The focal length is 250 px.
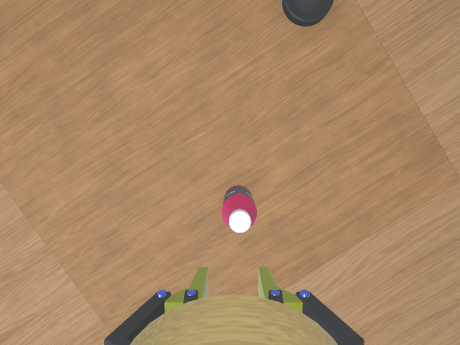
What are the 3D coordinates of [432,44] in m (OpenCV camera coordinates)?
(0.991, -0.626, 1.233)

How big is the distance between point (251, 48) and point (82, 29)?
1.067 ft

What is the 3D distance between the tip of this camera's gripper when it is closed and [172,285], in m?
0.415

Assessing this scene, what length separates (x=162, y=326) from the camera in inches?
2.82

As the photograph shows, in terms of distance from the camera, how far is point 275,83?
0.483 m

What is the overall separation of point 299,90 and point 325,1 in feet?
0.506

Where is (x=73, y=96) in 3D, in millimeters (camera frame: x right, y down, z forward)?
(-306, -148, 492)

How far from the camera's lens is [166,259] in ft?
1.700

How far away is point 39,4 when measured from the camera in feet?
1.566

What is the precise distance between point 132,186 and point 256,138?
0.266m

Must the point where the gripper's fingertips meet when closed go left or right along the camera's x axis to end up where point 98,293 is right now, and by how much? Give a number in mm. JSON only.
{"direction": "left", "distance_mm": 278}

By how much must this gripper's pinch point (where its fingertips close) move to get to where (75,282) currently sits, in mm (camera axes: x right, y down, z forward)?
(-326, 161, 365)

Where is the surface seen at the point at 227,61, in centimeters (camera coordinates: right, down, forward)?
(-0.4, -21.2, 48.1)

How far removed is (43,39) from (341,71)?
0.571m

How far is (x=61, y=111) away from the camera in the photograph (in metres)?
0.495

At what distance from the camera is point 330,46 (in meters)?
0.475

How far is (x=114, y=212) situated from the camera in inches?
20.13

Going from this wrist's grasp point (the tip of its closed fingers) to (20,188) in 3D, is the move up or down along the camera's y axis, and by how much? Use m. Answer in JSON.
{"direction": "up", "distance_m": 0.037}

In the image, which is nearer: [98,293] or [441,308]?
[98,293]

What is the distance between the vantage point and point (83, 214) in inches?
20.19

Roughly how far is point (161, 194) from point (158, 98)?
0.189 metres

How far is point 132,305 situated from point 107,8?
1.937 ft

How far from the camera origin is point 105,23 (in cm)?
47.8
